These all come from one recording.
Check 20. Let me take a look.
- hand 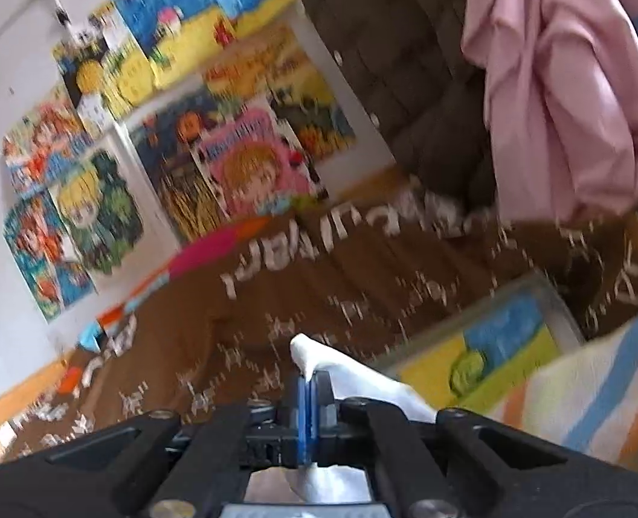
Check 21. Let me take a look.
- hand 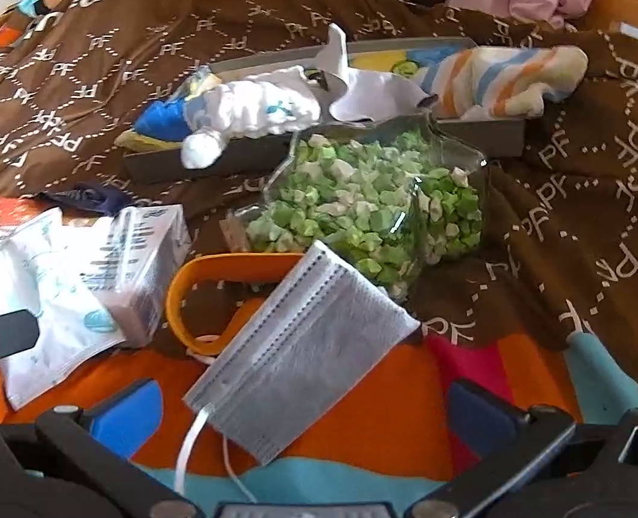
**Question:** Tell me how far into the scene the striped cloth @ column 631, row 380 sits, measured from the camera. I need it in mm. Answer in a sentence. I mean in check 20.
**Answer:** The depth is 128 mm.

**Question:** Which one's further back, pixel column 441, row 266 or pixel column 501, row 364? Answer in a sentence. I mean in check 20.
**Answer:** It's pixel column 441, row 266.

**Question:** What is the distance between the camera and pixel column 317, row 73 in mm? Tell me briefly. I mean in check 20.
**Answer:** Maybe 1063 mm.

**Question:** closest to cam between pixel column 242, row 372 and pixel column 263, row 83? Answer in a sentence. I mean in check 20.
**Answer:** The nearer one is pixel column 242, row 372.

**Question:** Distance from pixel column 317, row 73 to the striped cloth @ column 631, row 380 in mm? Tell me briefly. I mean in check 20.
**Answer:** ~1071 mm

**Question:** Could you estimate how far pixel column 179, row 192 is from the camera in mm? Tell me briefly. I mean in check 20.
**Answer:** 1146 mm or so.

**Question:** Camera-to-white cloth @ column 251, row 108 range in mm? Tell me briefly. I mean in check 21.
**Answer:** Depth: 325 mm.

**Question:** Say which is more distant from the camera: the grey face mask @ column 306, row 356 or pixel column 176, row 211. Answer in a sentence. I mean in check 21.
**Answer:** Pixel column 176, row 211 is farther.

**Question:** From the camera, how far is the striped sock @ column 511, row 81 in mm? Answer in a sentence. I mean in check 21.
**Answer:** Its depth is about 314 mm.

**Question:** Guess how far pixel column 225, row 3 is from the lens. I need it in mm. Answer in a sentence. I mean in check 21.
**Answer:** The camera is 632 mm from pixel column 225, row 3.

